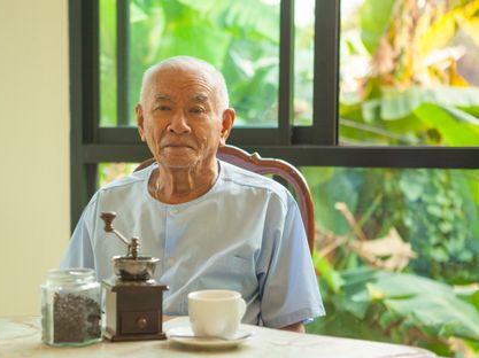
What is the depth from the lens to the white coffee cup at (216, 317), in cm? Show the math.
Opposite edges: (187, 311), (245, 311)
Physical size across the view: about 10.1 cm
Size in the image = 245 - 187 = 58 px
Focal length: about 920 px
Depth = focal length * physical size / size in the image = 920 * 10.1 / 58 = 160.2 cm
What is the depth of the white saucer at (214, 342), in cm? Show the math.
Opposite edges: (165, 332), (251, 336)
Physical size across the view: about 14.8 cm
Size in the image = sqrt((251 - 165)^2 + (336 - 332)^2) = 86 px
Depth = focal length * physical size / size in the image = 920 * 14.8 / 86 = 158.3 cm
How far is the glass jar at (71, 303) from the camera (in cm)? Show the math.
Opposite edges: (71, 268), (71, 345)
Physical size across the view: about 13.6 cm
Size in the image = 345 - 268 = 77 px
Depth = focal length * physical size / size in the image = 920 * 13.6 / 77 = 162.5 cm
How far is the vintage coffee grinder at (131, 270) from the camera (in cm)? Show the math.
Opposite edges: (114, 212), (117, 341)
Physical size across the view: about 23.3 cm
Size in the image = sqrt((117 - 114)^2 + (341 - 212)^2) = 129 px
Depth = focal length * physical size / size in the image = 920 * 23.3 / 129 = 166.2 cm
